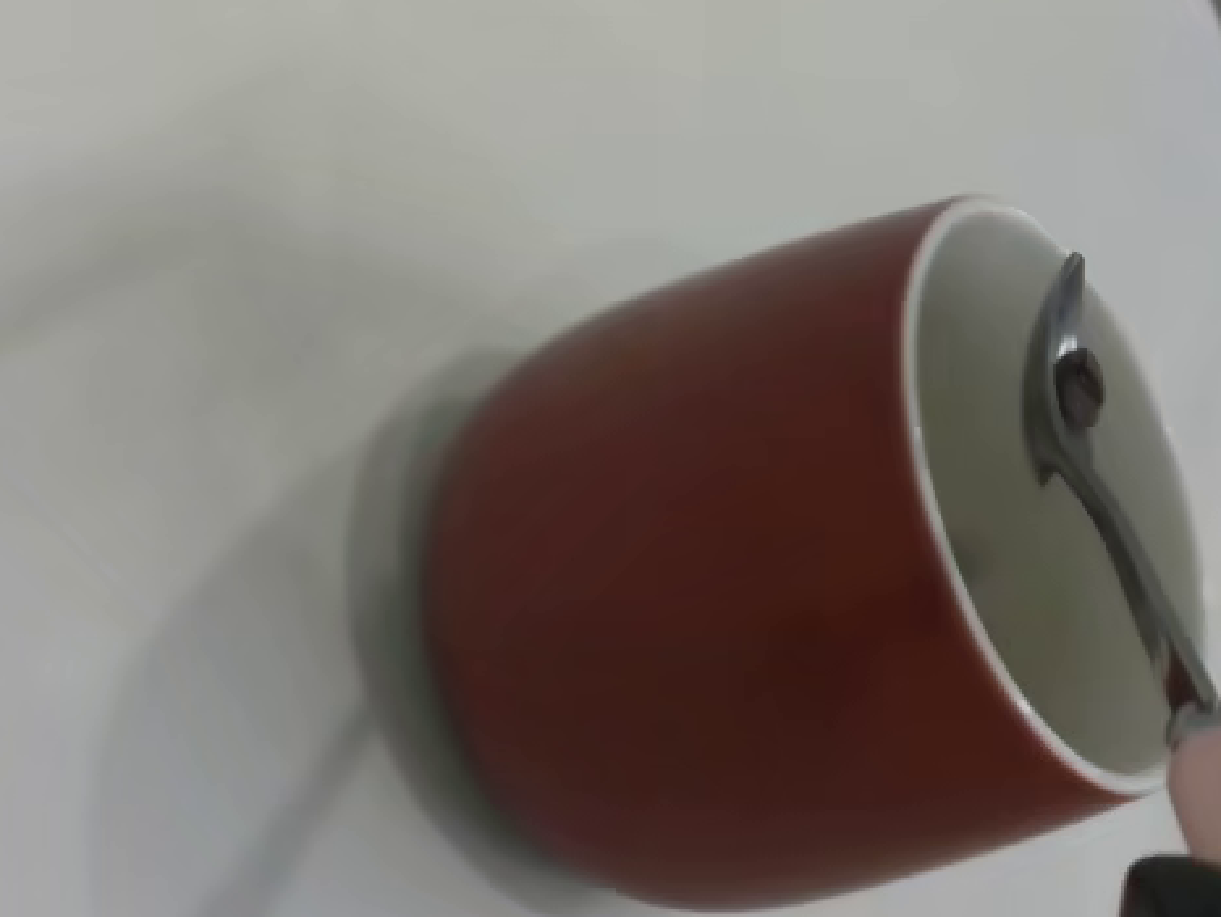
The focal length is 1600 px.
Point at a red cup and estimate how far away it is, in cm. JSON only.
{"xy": [776, 635], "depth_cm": 19.0}
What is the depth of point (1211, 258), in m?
0.566
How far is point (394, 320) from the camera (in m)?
0.245
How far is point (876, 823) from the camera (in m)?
0.202
